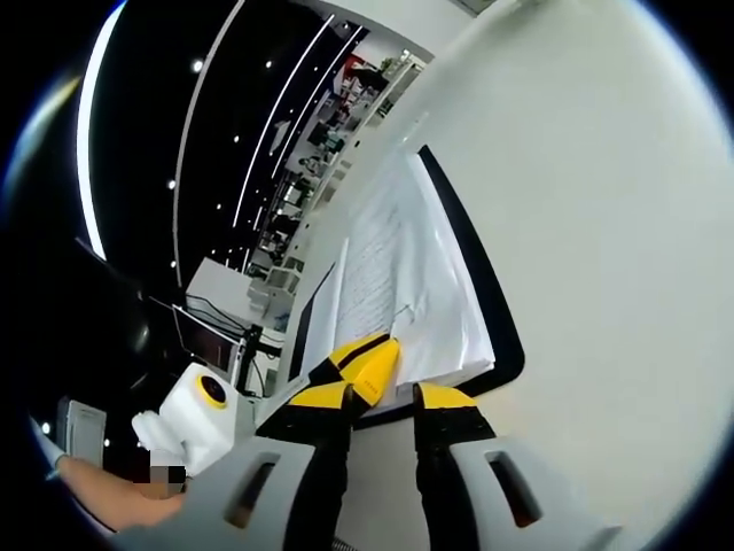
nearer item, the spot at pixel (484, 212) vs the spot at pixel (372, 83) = The spot at pixel (484, 212)
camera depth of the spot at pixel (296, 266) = 3264 millimeters
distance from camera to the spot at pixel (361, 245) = 334 millimeters
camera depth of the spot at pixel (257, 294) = 3604 millimeters
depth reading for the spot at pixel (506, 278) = 119 millimeters
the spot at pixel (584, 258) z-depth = 80 millimeters
